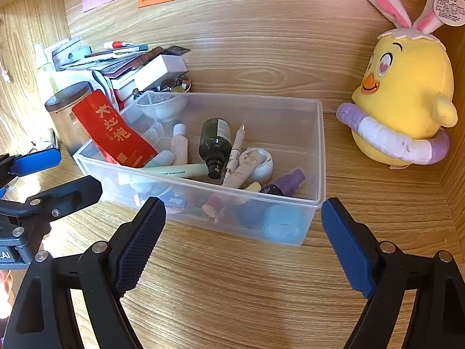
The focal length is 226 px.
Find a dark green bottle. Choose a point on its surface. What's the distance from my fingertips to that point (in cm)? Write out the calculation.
Where the fingertips would meet: at (244, 204), depth ≈ 12.9 cm
Dark green bottle: at (215, 141), depth ≈ 26.2 cm
Forward = object depth - fingertip depth = 26.2 - 12.9 = 13.3 cm
Right of the fingertips ≈ -3.2 cm
Down from the fingertips ≈ -3.8 cm
Total distance = √(forward² + right² + down²) = √(13.3² + (-3.2)² + (-3.8)²) = 14.2 cm
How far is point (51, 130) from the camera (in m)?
0.397
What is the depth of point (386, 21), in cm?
25.5
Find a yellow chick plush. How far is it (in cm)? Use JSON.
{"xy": [407, 104], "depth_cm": 18.5}
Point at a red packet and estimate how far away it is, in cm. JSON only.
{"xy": [115, 133], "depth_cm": 25.1}
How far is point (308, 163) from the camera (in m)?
0.281
